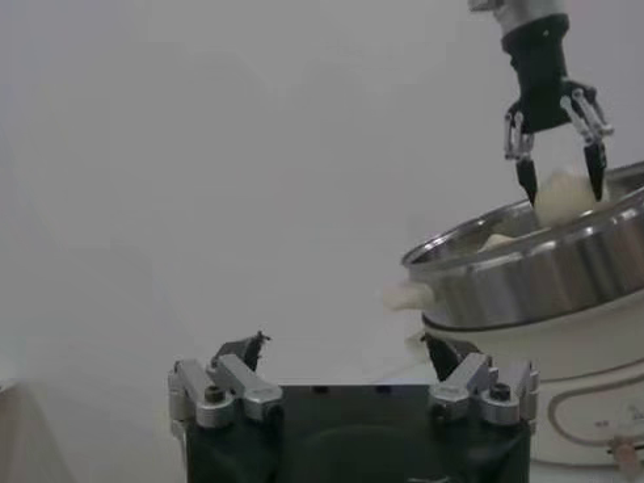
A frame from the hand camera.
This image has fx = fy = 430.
Operator: Quick one: the steamer wall at x=569, y=271 or the point at x=209, y=156, which is farther out from the camera? Return JSON.
Robot: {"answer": "point at x=209, y=156"}
Operator: What depth would a depth sensor at the camera report for the point at x=47, y=381? Measure in cm. Return JSON.
Robot: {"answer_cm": 67.3}
Operator: What's the length of the vector from the point at x=179, y=180 to the steamer wall at x=569, y=271? Measure in cm. Return JSON.
Robot: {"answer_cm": 56.7}
Operator: Distance of the point at x=198, y=53 from the lens? Measure in cm. Return JSON.
Robot: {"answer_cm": 69.6}
Operator: What depth does the camera see the point at x=130, y=147 at? Measure in cm. Return JSON.
Robot: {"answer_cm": 68.3}
Operator: What's the depth of the point at x=63, y=411 in this frame? Measure in cm. Return JSON.
Robot: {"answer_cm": 67.8}
